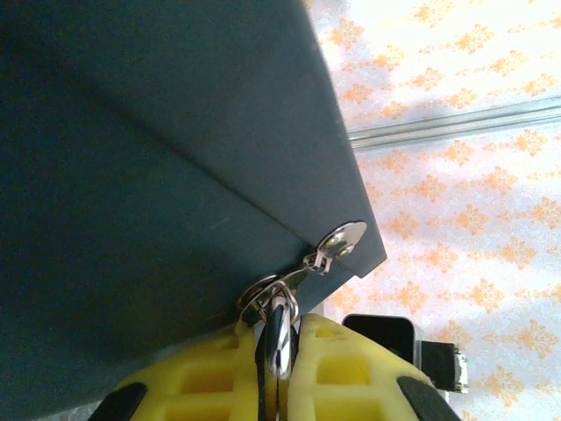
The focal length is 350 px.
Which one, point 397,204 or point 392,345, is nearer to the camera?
point 392,345

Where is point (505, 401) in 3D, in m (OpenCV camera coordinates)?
(0.367, 0.304, 0.547)

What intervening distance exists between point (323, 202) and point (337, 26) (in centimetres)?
51.3

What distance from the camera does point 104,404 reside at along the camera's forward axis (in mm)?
55

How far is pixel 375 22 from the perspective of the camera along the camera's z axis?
0.501 metres

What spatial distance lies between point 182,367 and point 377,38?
0.576 meters

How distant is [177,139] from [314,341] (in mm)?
52

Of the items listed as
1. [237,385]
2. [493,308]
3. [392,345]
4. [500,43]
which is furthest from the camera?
[493,308]

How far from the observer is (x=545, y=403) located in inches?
20.89

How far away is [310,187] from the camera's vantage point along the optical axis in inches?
2.85

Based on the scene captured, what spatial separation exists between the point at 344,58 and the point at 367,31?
0.195 feet

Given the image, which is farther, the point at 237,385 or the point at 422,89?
the point at 422,89

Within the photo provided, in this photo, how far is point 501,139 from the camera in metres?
0.676

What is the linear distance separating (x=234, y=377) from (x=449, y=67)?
2.166ft

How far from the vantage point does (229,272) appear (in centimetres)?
7.7

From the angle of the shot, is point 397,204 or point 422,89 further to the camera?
point 397,204

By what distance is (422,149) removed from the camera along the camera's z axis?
2.381ft

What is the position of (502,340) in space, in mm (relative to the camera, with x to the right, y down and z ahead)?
(380, 217, 573)

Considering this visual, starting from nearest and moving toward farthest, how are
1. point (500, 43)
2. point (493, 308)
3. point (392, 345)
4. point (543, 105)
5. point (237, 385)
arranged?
point (237, 385) → point (392, 345) → point (500, 43) → point (493, 308) → point (543, 105)

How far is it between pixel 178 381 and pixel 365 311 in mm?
649

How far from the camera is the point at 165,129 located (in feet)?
0.149

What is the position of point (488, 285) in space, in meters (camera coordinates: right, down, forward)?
(0.377, 0.132, 0.607)

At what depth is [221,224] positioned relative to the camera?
6.5 cm
